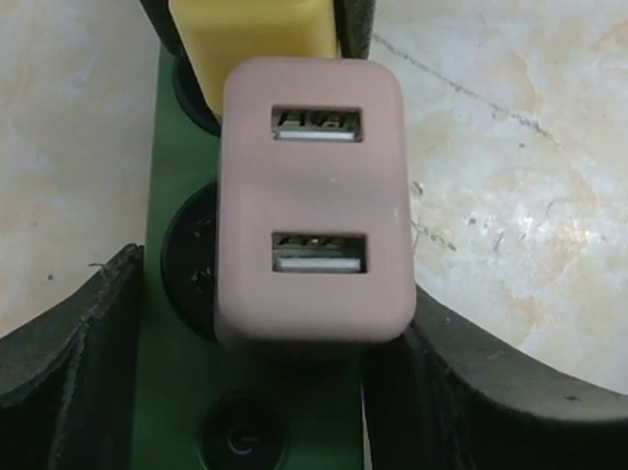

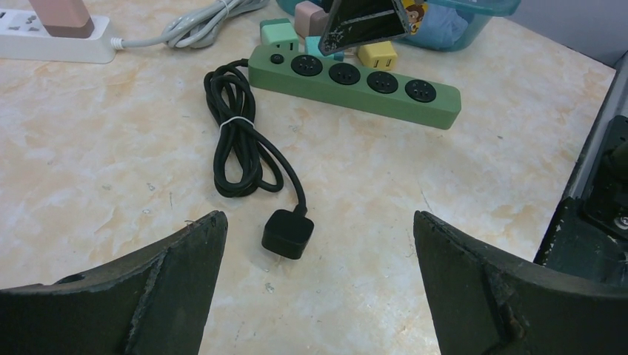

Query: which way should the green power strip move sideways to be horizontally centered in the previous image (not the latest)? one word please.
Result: right
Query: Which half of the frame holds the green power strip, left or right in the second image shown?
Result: right
